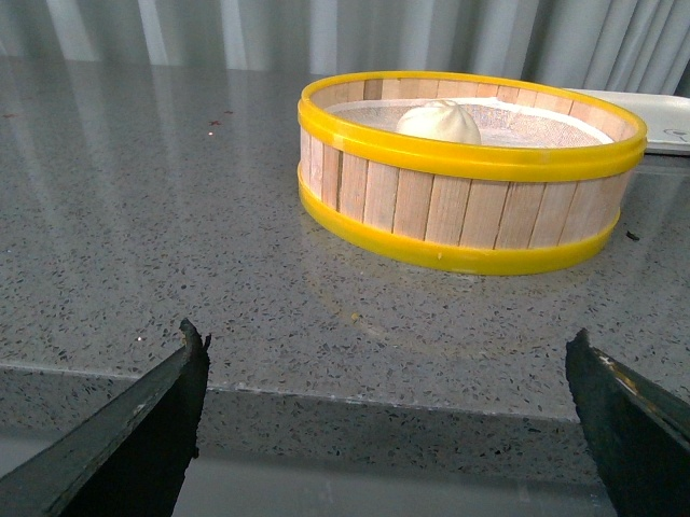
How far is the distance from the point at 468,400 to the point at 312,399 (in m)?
0.06

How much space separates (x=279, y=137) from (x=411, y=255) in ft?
0.81

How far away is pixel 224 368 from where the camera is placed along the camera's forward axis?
0.551 feet

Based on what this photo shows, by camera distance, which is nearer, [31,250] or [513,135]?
[31,250]

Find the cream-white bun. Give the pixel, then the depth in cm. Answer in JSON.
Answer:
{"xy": [439, 120], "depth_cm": 27.1}

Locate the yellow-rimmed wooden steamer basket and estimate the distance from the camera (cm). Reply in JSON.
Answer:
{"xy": [464, 205], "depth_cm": 21.0}

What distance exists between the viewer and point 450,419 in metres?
0.16

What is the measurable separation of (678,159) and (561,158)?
1.072 feet

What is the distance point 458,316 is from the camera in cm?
20.0

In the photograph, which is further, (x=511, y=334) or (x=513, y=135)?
(x=513, y=135)

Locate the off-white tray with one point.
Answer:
(663, 113)

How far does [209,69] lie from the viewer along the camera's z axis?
2.482ft

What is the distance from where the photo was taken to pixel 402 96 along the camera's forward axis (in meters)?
0.38

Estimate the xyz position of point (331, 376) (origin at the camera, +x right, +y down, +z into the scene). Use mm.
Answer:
(-5, 43, 167)

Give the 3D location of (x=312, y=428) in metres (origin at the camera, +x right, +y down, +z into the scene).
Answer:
(-0.013, 0.063, 0.165)

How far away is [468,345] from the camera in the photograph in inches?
7.26

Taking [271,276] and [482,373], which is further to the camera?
[271,276]

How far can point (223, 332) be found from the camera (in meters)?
0.18

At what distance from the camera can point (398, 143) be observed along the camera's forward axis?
0.21 meters

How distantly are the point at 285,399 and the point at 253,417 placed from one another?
1.7 cm
